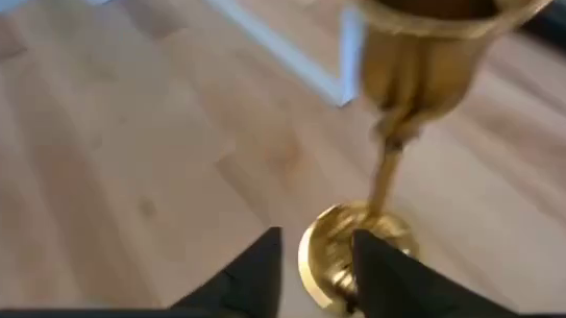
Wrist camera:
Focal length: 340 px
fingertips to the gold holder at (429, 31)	2.7 in
